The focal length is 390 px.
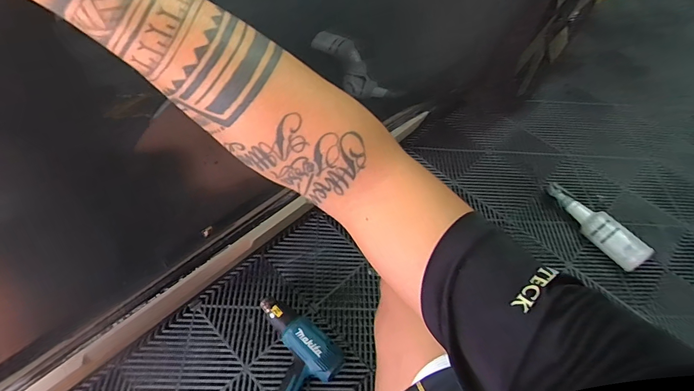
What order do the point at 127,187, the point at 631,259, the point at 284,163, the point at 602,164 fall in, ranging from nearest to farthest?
the point at 284,163, the point at 127,187, the point at 631,259, the point at 602,164

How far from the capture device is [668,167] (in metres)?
1.39

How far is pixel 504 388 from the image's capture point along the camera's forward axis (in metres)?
0.22

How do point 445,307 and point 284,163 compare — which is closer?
point 445,307

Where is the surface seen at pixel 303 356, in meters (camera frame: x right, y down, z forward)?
(-0.095, 0.352, 0.858)

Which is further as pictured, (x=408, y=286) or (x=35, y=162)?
(x=35, y=162)

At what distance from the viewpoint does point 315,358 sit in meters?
0.85

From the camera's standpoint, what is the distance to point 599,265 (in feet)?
3.61

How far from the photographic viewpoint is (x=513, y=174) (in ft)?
4.33

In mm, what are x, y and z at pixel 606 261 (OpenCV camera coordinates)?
(729, 184, 1102)

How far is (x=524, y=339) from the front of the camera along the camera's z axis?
0.20 meters

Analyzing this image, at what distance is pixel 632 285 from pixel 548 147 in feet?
1.85

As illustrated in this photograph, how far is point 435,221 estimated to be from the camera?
0.23 meters

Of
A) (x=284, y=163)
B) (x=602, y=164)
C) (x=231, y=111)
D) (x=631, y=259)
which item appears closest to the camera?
(x=231, y=111)

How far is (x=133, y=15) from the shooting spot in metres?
0.19

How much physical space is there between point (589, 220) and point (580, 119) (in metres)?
0.54

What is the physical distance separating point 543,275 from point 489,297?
1.25 inches

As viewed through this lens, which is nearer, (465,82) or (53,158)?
(53,158)

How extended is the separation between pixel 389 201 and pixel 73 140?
0.86 meters

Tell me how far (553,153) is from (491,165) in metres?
0.26

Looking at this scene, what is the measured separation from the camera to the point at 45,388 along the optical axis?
574 millimetres

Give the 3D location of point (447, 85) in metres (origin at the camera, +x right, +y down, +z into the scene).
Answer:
(0.381, -0.413, 1.481)

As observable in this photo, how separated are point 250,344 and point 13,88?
2.343ft
